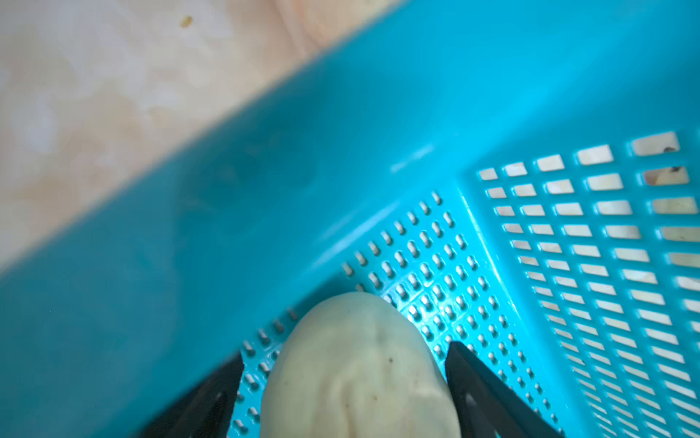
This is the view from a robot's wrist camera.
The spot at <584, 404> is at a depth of 163 millimetres.
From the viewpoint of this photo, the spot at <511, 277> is 151 millimetres away.
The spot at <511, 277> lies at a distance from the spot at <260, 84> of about 174 millimetres.
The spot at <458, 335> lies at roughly 151 millimetres from the camera.
